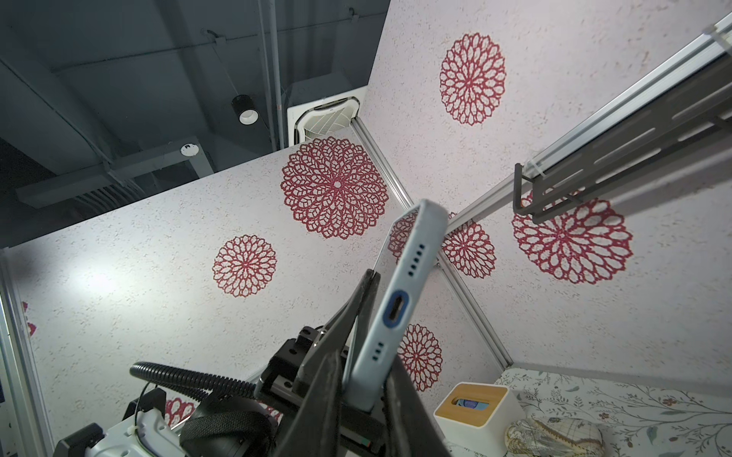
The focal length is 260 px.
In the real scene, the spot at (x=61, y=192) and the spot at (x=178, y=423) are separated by 2.586 m, point to point.
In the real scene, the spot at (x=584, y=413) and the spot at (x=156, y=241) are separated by 1.051 m, point to point.
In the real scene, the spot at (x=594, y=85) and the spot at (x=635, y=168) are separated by 0.155 m, point to point.
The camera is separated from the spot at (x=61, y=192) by 2.062 m.
